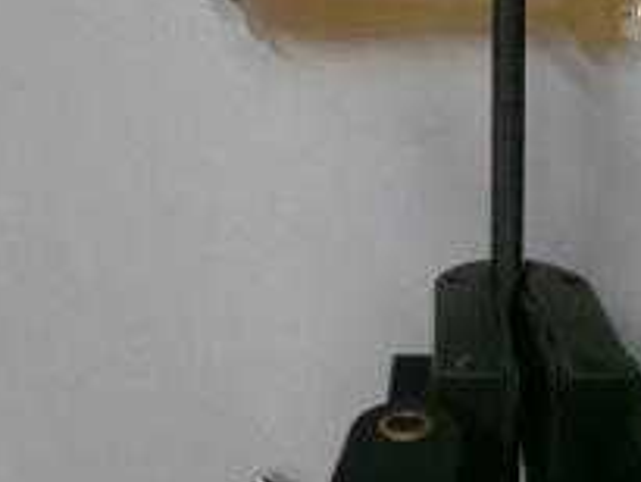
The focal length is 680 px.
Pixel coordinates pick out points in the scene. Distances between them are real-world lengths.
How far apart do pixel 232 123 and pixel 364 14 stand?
1.44 inches

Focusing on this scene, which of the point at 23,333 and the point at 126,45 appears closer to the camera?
the point at 23,333

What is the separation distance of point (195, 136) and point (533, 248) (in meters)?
0.077

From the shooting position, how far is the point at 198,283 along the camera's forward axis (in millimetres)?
140

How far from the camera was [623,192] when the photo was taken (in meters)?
0.126

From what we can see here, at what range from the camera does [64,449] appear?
0.134 metres

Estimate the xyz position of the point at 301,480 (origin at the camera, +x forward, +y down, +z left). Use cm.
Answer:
(12.0, 4.2, 0.3)

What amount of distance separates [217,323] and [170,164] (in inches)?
1.51

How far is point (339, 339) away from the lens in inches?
5.06

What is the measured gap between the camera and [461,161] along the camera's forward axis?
0.448 ft

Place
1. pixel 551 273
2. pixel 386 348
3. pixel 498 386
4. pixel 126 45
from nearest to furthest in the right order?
pixel 498 386
pixel 551 273
pixel 386 348
pixel 126 45

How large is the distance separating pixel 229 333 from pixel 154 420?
0.021 m

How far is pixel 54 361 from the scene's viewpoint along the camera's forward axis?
0.464ft

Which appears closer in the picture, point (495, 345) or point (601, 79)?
point (495, 345)

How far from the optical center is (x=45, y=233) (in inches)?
6.06

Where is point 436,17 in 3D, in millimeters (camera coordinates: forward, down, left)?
(143, -47, -25)

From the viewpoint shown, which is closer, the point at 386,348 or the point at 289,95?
the point at 386,348

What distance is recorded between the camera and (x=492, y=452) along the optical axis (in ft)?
0.239

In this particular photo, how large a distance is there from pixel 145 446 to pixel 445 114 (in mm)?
87

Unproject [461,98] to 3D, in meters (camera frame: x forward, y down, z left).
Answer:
(0.142, -0.030, -0.030)

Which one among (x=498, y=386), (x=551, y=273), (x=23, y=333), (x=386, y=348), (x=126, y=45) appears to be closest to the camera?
(x=498, y=386)

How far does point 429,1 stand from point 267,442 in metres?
0.094

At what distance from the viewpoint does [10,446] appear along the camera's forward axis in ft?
0.449
